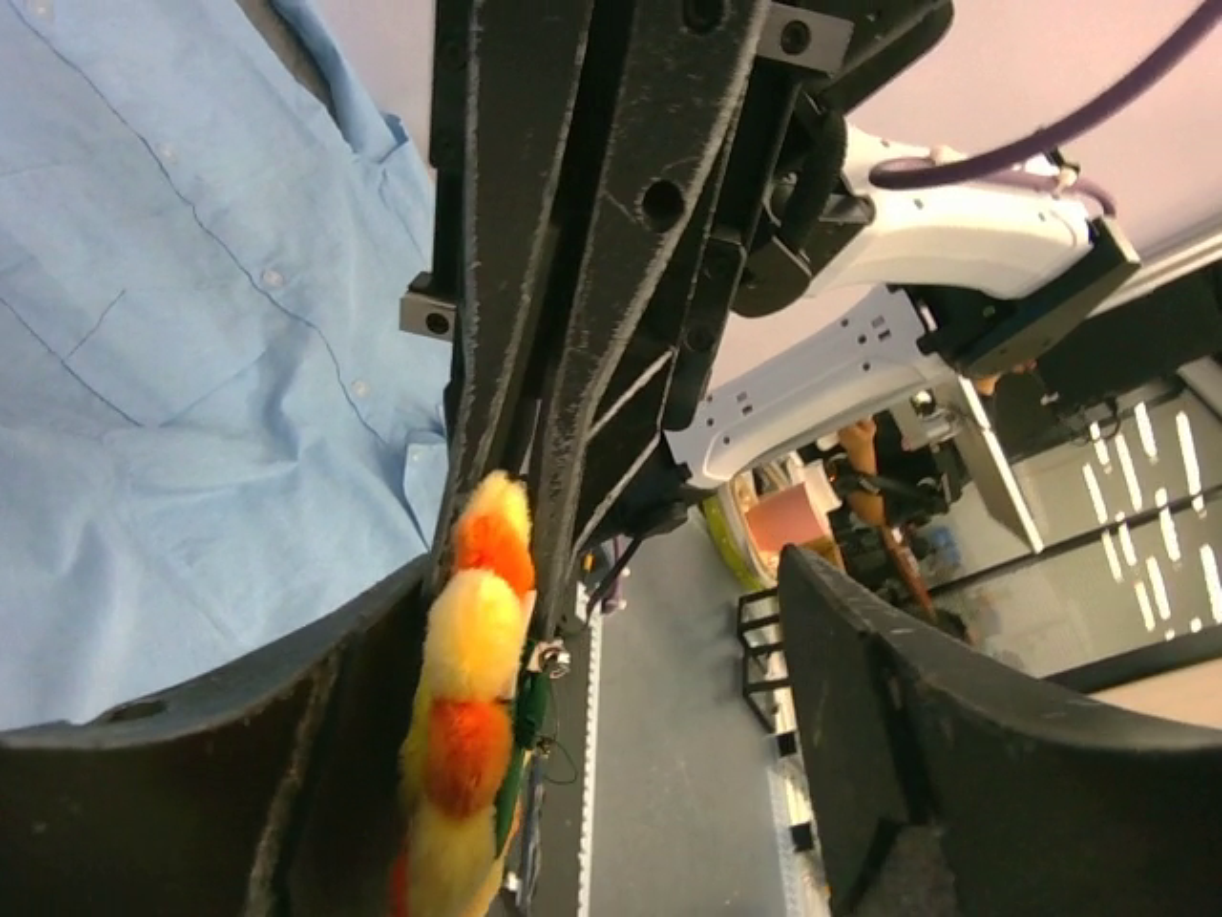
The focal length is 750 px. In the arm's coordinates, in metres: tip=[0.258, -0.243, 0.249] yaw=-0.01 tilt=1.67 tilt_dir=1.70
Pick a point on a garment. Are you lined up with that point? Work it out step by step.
Garment: pixel (222, 434)
Where the gripper would land if lowered straight down: (6, 847)
Gap right in the picture ≈ -0.016 m (measured parallel to the ground, though from here the point appears right of the landing spot)
Gap up in the picture ≈ 0.193 m
Picture right, in the arm's axes = (cos(yaw), sin(yaw)) = (cos(-0.01), sin(-0.01)) = (1.000, -0.010)
Picture up, in the arm's axes = (-sin(yaw), cos(yaw)) = (0.010, 1.000)
Move = gap right × picture right + gap up × picture up = -0.016 × (1.000, -0.010) + 0.193 × (0.010, 1.000) = (-0.014, 0.193) m
Target = tip + move = (0.258, -0.243) + (-0.014, 0.193) = (0.244, -0.050) m
Distance to move = √((-0.014)² + 0.193²) = 0.194 m
Lined up (within 0.02 m)? 0.194 ≥ 0.02, so no
